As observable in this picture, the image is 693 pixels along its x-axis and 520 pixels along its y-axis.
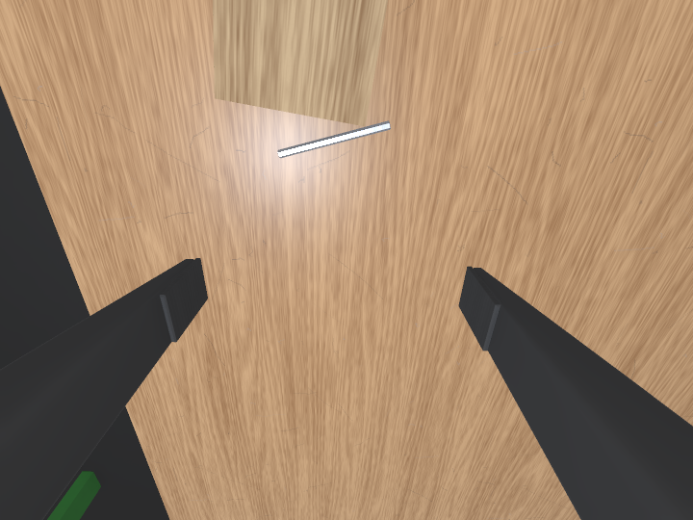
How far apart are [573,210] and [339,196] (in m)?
0.149

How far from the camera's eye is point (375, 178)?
0.656ft

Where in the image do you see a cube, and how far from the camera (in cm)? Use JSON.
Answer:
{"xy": [298, 55], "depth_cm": 12.0}

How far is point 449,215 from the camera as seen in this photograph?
209 millimetres

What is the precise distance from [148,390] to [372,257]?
0.798 feet

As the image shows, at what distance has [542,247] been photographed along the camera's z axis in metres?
0.218

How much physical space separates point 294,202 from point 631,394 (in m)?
0.182

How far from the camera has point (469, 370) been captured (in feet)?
0.890

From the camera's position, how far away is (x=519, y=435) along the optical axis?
30.8 centimetres

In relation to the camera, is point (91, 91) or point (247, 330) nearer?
point (91, 91)

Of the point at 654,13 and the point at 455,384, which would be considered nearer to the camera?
the point at 654,13

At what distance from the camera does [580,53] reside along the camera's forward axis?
167 mm

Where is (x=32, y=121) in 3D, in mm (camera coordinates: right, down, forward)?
(-186, -82, 191)

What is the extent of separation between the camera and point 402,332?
0.255 metres

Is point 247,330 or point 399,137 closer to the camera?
point 399,137

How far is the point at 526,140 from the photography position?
187 millimetres

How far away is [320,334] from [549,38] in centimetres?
23.3

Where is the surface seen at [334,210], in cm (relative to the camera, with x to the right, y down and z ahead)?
(-0.8, -3.2, 21.0)
